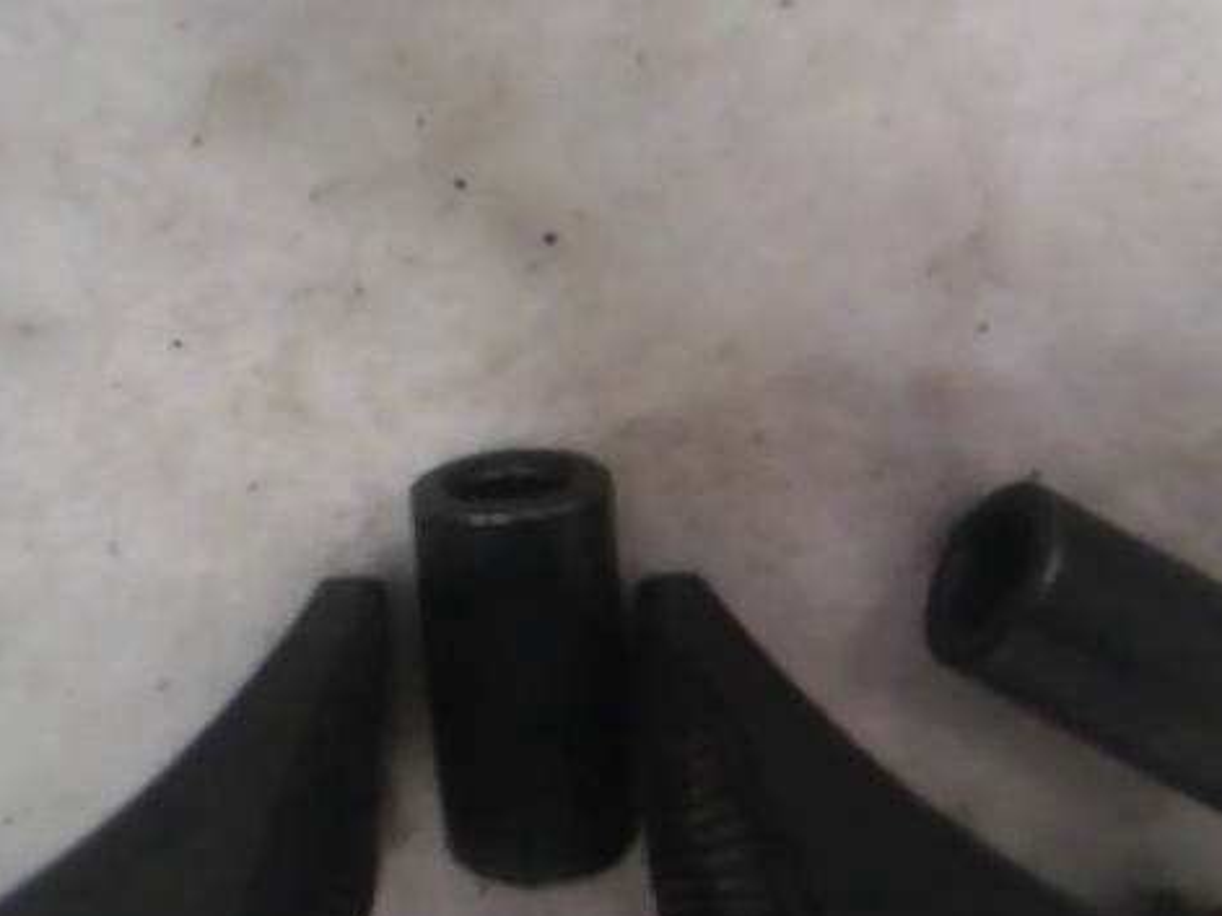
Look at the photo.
Input: What is the true length of the sleeve at <517, 712>, not its size in pixels in mm?
Output: 37
Input: need width of the sleeve at <517, 712>
[mm]
Output: 17
